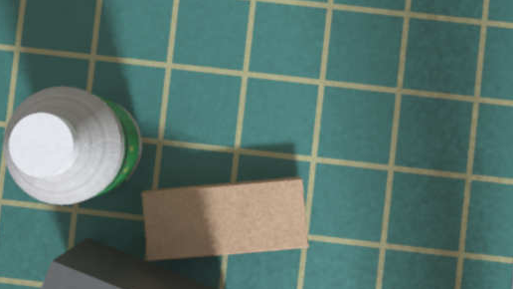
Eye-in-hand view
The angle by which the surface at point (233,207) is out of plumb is 90°.
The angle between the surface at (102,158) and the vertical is 34°.
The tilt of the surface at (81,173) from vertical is 34°.
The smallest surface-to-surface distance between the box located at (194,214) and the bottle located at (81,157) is 13mm.
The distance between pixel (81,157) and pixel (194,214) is 112mm.
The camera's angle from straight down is 3°.
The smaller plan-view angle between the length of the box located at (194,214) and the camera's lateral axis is 5°.
